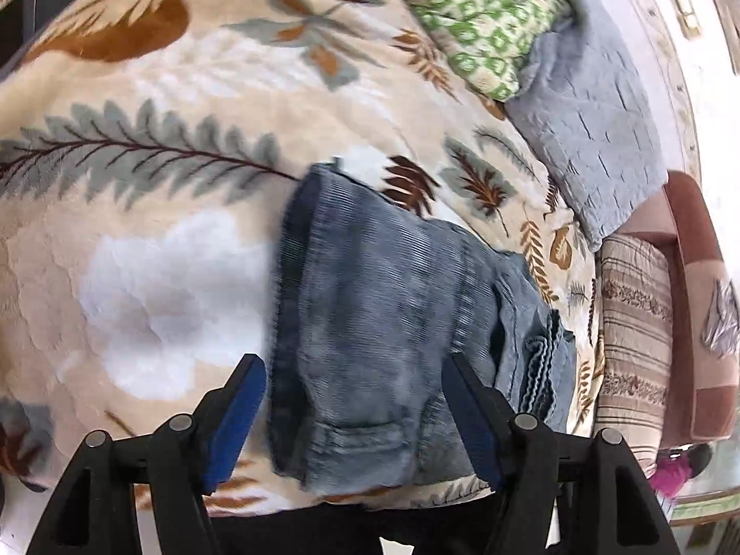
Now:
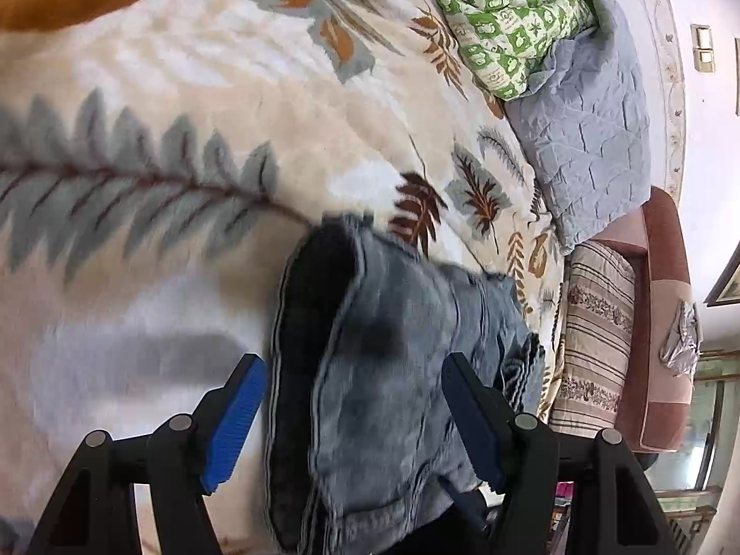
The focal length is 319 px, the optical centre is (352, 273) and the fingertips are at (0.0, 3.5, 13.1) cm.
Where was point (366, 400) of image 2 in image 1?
[351, 314]
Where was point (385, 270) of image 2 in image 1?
[354, 196]
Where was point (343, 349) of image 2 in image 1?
[325, 258]
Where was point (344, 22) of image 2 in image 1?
[330, 47]
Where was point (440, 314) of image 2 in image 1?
[409, 237]
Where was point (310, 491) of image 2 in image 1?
[305, 412]
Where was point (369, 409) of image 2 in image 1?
[354, 322]
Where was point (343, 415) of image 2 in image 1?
[330, 324]
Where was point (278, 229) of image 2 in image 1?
[278, 187]
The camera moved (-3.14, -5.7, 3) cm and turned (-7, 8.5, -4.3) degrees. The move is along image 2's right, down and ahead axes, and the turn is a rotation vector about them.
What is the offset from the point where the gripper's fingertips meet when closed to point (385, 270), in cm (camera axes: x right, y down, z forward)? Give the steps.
Same point in image 1: (354, 196)
Lens distortion: small
With the camera's turn undone = (354, 196) rotated by (7, -8.5, 4.3) degrees = (313, 151)
Shift in y = 151 - 270 = -119 px
Pixels from centre = 151 - 273 = -122 px
Depth = (focal length * move down - pixels from centre * move ahead) / shift = (319 * (-5.7) - (-122) * 3) / (-119) = (-1818.3 - (-366)) / (-119) = -1452.3 / (-119) = 12.2 cm
Right of the camera = (x - centre x) * depth / focal length = (385 - 352) * 12.2 / 319 = 1.3 cm
Down from the camera = (y - centre y) * depth / focal length = (270 - 273) * 12.2 / 319 = -0.1 cm
Offset = (right, down, depth) - fingertips = (1.3, -0.1, 12.2) - (0.0, 3.5, 13.1) = (1.3, -3.6, -0.9) cm
Between the fingers? no
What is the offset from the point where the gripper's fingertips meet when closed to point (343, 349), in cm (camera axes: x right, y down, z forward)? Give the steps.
Same point in image 1: (325, 258)
Lens distortion: small
With the camera's turn undone = (325, 258) rotated by (7, -8.5, 4.3) degrees = (278, 214)
Shift in y = 214 - 349 = -135 px
Pixels from centre = 214 - 273 = -59 px
Depth = (focal length * move down - pixels from centre * move ahead) / shift = (319 * (-5.7) - (-59) * 3) / (-135) = (-1818.3 - (-177)) / (-135) = -1641.3 / (-135) = 12.2 cm
Right of the camera = (x - centre x) * depth / focal length = (343 - 352) * 12.2 / 319 = -0.3 cm
Down from the camera = (y - centre y) * depth / focal length = (349 - 273) * 12.2 / 319 = 2.9 cm
Offset = (right, down, depth) - fingertips = (-0.3, 2.9, 12.2) - (0.0, 3.5, 13.1) = (-0.3, -0.6, -0.9) cm
Between the fingers? yes
